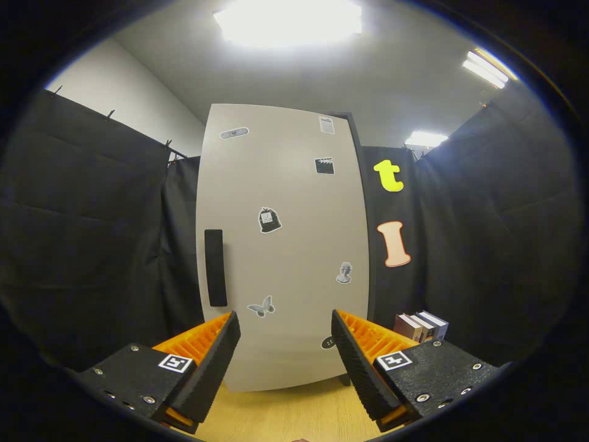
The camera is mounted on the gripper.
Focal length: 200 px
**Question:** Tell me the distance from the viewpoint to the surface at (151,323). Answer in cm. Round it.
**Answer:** approximately 73 cm

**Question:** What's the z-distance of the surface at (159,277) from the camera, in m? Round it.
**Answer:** approximately 0.89 m

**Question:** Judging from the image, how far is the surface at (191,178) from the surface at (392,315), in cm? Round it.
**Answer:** approximately 163 cm

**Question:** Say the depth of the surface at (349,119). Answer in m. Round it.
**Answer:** approximately 0.45 m

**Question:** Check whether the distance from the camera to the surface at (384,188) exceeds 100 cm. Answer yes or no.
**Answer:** yes

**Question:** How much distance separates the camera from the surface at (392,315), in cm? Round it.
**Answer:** approximately 103 cm

